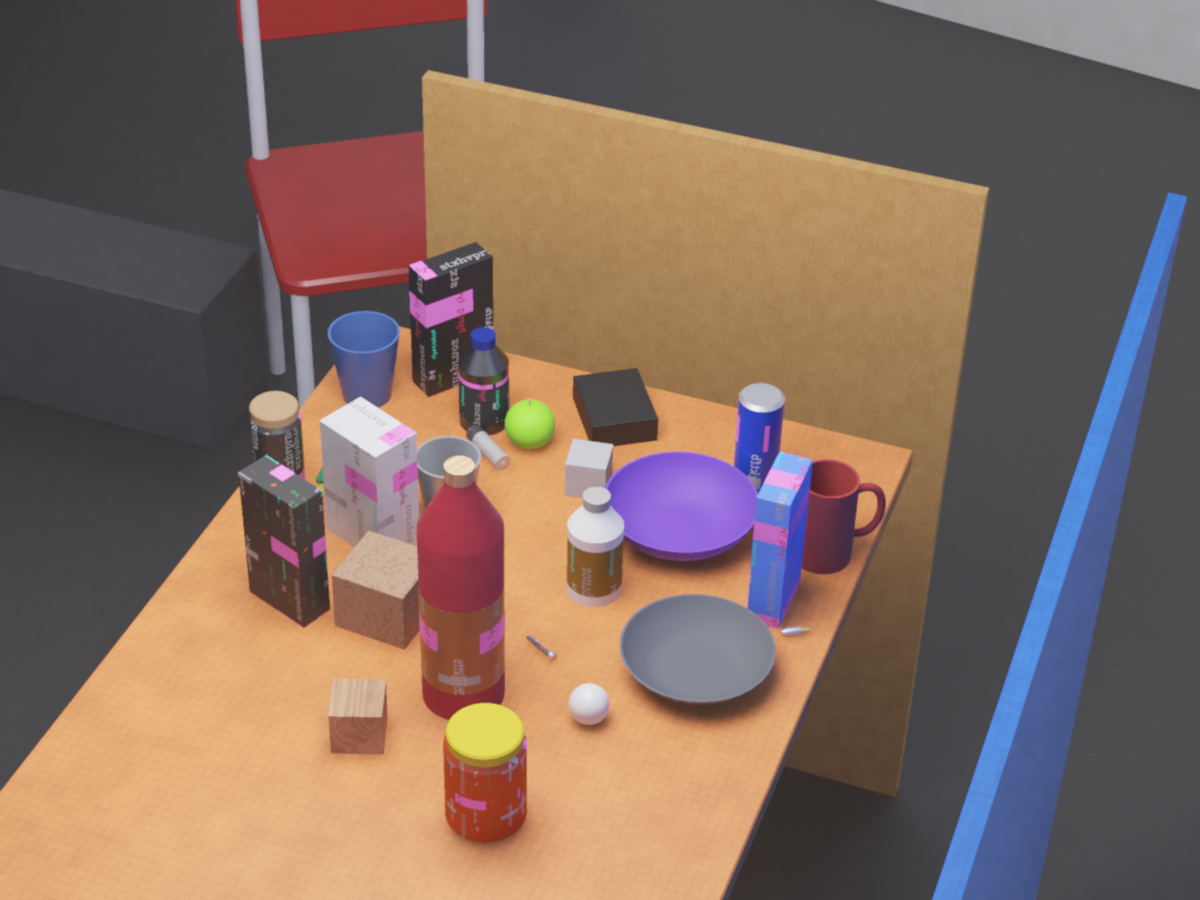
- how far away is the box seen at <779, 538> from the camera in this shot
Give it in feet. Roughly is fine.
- 8 feet.
